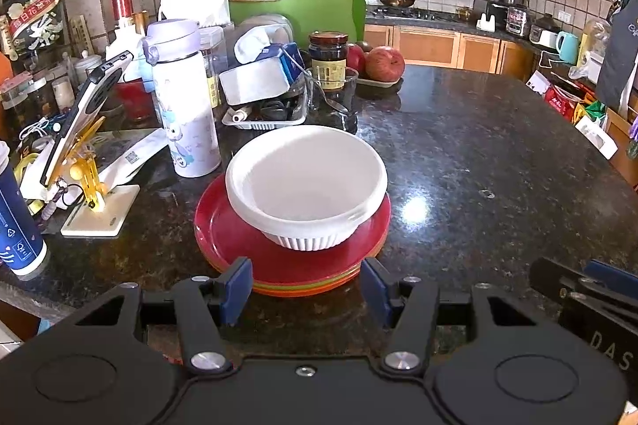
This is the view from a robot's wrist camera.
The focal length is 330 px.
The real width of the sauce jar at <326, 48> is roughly 5.6 centimeters.
